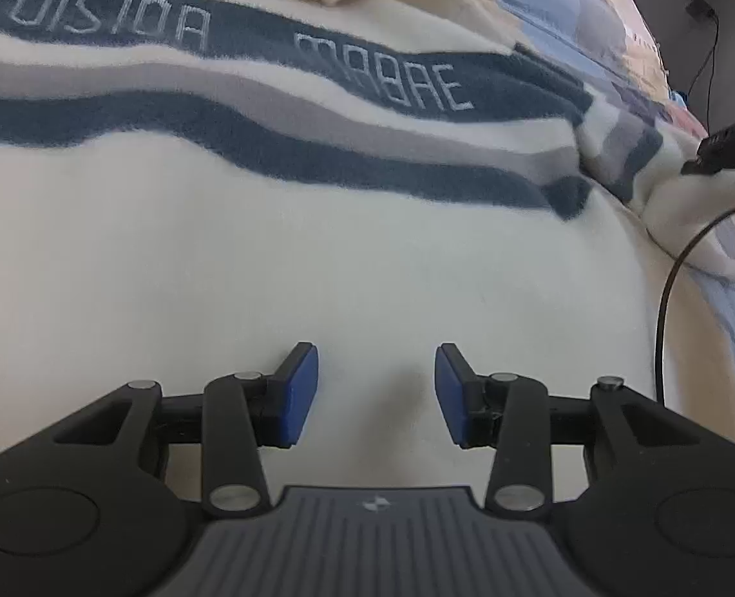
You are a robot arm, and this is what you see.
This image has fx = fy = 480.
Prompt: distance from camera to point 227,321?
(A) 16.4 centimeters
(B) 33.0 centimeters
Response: A

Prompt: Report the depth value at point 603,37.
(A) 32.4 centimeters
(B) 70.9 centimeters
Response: B

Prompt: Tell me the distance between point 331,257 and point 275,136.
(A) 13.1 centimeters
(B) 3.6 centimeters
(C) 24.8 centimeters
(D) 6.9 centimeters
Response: D

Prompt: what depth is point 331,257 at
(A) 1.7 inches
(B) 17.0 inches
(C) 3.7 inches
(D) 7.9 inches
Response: D

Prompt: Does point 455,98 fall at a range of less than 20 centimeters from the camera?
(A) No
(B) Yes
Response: A

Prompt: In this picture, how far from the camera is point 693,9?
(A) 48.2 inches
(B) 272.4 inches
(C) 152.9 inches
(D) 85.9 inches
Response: A

